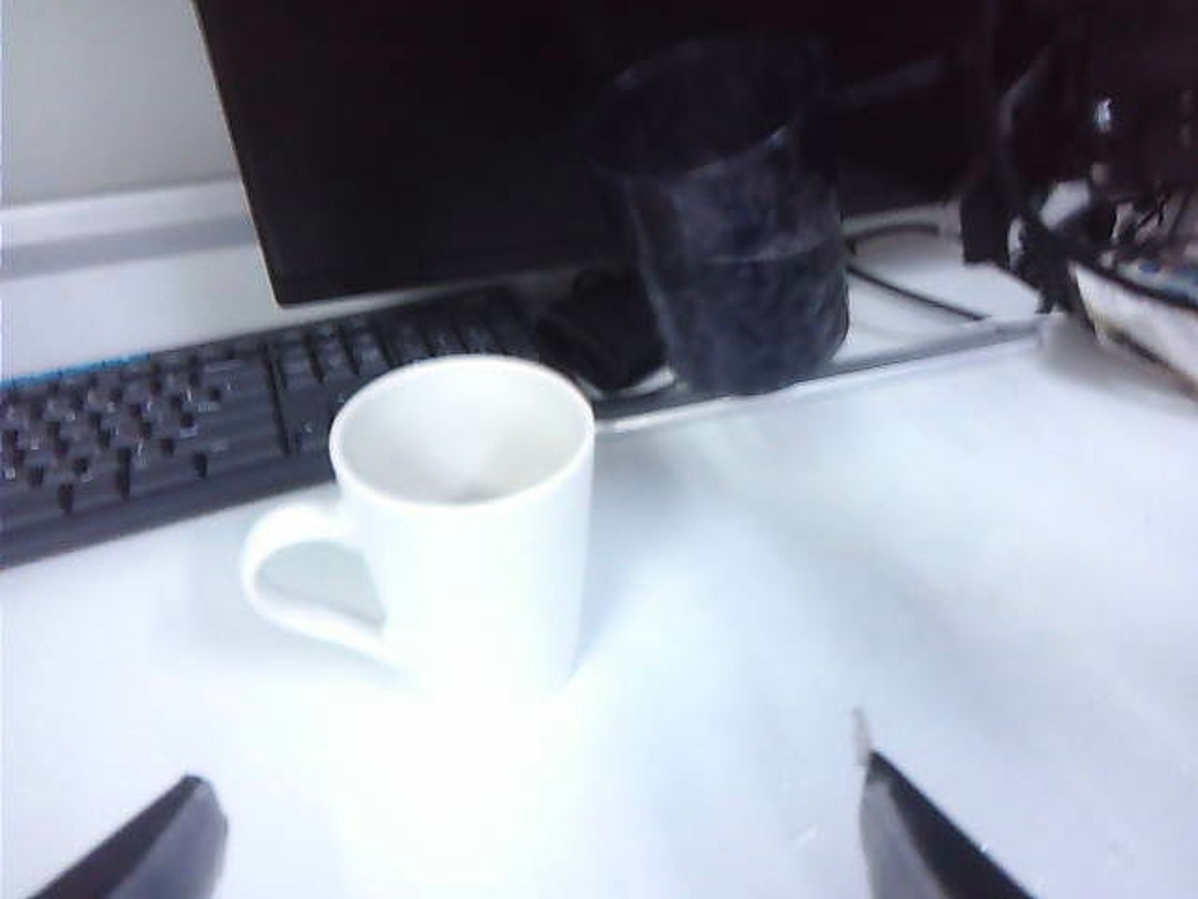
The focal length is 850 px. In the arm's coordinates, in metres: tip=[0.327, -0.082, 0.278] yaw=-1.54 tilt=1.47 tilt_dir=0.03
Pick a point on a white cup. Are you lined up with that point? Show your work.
White cup: pixel (459, 454)
Spot straight below the gripper: below the image
Error right in the image ≈ -0.053 m
Error up in the image ≈ 0.212 m
Image right, in the arm's axes = (cos(yaw), sin(yaw)) = (cos(-1.54), sin(-1.54)) = (0.031, -1.000)
Image up, in the arm's axes = (-sin(yaw), cos(yaw)) = (1.000, 0.031)
Move = error right · image right + error up · image up = -0.053 · (0.031, -1.000) + 0.212 · (1.000, 0.031) = (0.210, 0.060) m
Goal = tip + move = (0.327, -0.082) + (0.210, 0.060) = (0.537, -0.022) m
Distance to move = √(0.210² + 0.060²) = 0.218 m
Lined up (within 0.02 m)? 0.218 ≥ 0.02, so no
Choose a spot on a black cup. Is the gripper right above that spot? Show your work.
Black cup: pixel (708, 139)
Spot straight below the gripper: below the image
Error right in the image ≈ 0.036 m
Error up in the image ≈ 0.217 m
Image right, in the arm's axes = (cos(yaw), sin(yaw)) = (cos(-1.54), sin(-1.54)) = (0.031, -1.000)
Image up, in the arm's axes = (-sin(yaw), cos(yaw)) = (1.000, 0.031)
Move = error right · image right + error up · image up = 0.036 · (0.031, -1.000) + 0.217 · (1.000, 0.031) = (0.218, -0.029) m
Goal = tip + move = (0.327, -0.082) + (0.218, -0.029) = (0.545, -0.111) m
Distance to move = √(0.218² + (-0.029)²) = 0.220 m
Lined up (within 0.02 m)? 0.220 ≥ 0.02, so no
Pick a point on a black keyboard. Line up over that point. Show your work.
Black keyboard: pixel (143, 441)
Spot straight below the gripper: below the image
Error right in the image ≈ -0.228 m
Error up in the image ≈ 0.293 m
Image right, in the arm's axes = (cos(yaw), sin(yaw)) = (cos(-1.54), sin(-1.54)) = (0.031, -1.000)
Image up, in the arm's axes = (-sin(yaw), cos(yaw)) = (1.000, 0.031)
Move = error right · image right + error up · image up = -0.228 · (0.031, -1.000) + 0.293 · (1.000, 0.031) = (0.286, 0.237) m
Goal = tip + move = (0.327, -0.082) + (0.286, 0.237) = (0.613, 0.155) m
Distance to move = √(0.286² + 0.237²) = 0.371 m
Lined up to begin with (within 0.02 m)? 0.371 ≥ 0.02, so no
